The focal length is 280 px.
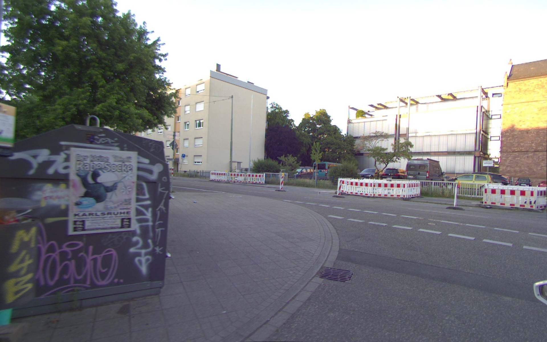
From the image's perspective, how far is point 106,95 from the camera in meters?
15.0

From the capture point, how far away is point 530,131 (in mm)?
44677

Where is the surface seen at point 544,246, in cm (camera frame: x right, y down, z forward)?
(541, 142, 564)

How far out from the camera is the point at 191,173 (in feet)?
136

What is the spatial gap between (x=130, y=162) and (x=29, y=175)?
0.84 meters

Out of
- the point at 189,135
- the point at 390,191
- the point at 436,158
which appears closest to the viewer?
the point at 390,191

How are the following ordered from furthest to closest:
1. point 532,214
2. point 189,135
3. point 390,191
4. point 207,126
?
1. point 189,135
2. point 207,126
3. point 390,191
4. point 532,214

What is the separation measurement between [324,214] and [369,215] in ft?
4.77

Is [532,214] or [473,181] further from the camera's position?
[473,181]

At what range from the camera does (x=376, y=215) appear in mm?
8917

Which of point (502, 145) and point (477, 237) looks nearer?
point (477, 237)

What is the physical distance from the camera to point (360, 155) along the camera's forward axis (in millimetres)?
64615

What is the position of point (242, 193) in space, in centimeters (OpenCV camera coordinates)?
(-170, 103, 1432)

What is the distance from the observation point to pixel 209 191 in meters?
14.7

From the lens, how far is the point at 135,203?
121 inches

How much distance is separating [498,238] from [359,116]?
204ft

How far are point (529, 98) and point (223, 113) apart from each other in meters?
48.9

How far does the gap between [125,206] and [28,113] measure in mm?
18352

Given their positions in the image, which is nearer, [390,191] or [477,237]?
[477,237]

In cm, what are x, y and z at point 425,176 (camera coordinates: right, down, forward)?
(1335, 31, 2494)

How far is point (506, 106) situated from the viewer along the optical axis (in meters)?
46.8

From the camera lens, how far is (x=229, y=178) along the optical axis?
31.0 meters

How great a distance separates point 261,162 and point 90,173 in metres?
31.5
